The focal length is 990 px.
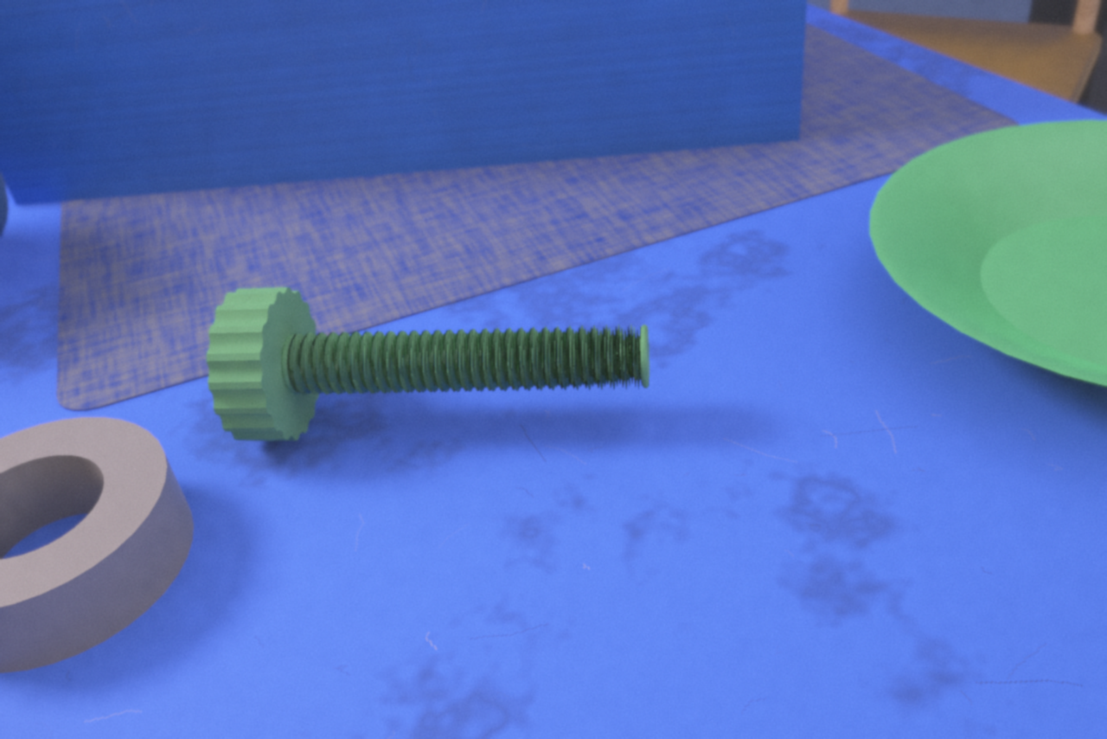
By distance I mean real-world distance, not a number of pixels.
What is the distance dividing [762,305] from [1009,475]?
86mm

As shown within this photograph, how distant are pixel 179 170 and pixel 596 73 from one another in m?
0.16

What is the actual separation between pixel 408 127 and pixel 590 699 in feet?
0.79

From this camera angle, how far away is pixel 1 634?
0.644 feet

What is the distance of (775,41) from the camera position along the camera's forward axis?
0.34m

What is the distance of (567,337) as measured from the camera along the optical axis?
23.3 centimetres

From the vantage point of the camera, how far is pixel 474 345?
237 millimetres

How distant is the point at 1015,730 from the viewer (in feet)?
0.56

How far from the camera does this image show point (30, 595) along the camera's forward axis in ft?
0.64

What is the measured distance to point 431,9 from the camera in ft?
1.10

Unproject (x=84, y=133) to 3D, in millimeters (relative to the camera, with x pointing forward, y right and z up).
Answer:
(365, -173, 87)

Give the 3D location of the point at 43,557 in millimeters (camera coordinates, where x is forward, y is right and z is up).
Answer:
(202, -104, -38)

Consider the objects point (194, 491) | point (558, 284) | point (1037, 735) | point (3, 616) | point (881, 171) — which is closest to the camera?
point (1037, 735)

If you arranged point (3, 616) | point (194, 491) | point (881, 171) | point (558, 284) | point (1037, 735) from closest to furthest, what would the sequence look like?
point (1037, 735)
point (3, 616)
point (194, 491)
point (558, 284)
point (881, 171)

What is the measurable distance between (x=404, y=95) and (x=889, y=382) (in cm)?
20.1

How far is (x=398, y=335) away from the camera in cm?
24.1

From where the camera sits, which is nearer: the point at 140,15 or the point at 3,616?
the point at 3,616

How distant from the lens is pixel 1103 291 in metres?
0.26

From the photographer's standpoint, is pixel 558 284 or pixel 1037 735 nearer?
pixel 1037 735

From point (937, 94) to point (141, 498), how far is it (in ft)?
1.05

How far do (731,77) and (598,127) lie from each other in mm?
50

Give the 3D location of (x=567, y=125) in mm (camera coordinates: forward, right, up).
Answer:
(360, 5, 89)
